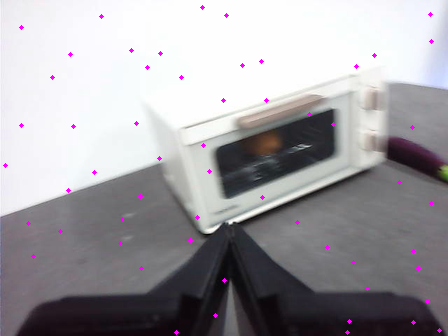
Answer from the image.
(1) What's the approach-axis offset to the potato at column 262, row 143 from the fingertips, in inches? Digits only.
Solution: 13.4
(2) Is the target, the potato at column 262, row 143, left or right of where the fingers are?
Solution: right
